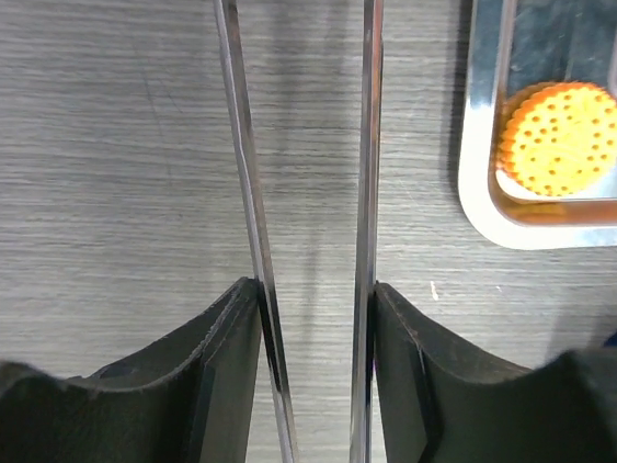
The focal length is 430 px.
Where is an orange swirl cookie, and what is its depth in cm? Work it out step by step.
Location: (562, 137)
Endpoints: (561, 83), (561, 195)
Size in the image = 195 - 83 = 112 px
Physical size ≈ 4.6 cm
Depth = focal length · physical size / size in the image = 430 · 4.6 / 112 = 17.7 cm
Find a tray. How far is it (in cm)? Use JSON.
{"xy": [597, 25], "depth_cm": 17.1}
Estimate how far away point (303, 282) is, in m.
0.205
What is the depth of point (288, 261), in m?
0.201
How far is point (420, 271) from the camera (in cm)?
20.6
